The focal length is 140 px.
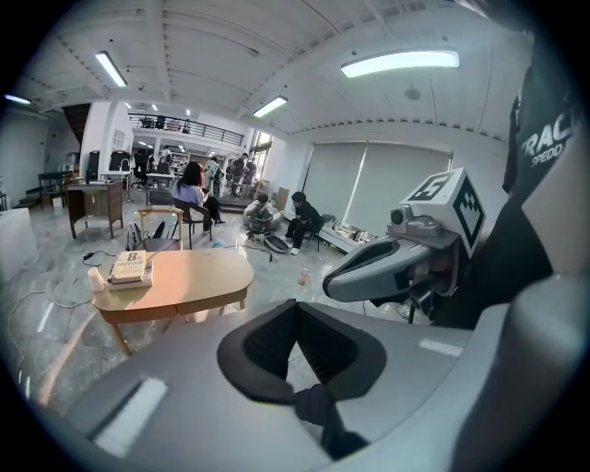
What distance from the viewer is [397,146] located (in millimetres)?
2186

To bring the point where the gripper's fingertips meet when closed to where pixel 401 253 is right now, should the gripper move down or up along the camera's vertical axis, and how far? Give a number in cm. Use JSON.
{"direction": "up", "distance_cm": 3.3}

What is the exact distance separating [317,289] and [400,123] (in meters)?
3.29

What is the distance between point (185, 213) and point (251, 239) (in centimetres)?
121.5

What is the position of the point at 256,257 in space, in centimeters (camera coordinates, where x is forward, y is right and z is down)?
(196.6, -54.4, 35.4)

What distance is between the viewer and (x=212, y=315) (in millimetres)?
917

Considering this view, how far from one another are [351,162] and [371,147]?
570 millimetres

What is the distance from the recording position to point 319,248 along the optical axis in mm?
3026

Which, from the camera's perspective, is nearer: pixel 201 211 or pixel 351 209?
pixel 201 211

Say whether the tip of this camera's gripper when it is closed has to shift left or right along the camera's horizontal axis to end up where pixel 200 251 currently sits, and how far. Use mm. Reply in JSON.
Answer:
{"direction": "left", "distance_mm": 721}

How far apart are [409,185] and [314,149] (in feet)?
9.40

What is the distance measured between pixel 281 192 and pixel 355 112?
3.25 meters

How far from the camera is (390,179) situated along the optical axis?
2.40 metres

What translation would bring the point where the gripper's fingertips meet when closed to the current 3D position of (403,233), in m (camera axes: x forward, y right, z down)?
(0.034, 0.125, -0.053)

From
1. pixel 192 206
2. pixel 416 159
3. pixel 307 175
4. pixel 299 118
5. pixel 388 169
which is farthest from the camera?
pixel 307 175

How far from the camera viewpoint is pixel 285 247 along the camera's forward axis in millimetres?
2421

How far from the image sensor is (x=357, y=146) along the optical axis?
9.418 feet

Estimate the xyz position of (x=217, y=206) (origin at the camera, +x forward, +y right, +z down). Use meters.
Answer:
(2.062, -1.246, -0.444)

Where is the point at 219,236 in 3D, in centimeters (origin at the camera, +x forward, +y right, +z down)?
(226.0, -129.7, 5.4)

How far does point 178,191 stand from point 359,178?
3.35 m

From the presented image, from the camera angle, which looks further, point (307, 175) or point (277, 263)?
point (307, 175)

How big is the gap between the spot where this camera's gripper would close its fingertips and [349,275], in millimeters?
49

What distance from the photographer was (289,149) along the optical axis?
4.42 meters

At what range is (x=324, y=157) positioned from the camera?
361.7 centimetres

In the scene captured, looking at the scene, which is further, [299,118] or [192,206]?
[299,118]

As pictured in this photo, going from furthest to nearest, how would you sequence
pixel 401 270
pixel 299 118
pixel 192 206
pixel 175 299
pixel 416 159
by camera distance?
1. pixel 299 118
2. pixel 416 159
3. pixel 192 206
4. pixel 175 299
5. pixel 401 270

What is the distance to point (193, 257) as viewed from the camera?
843 millimetres
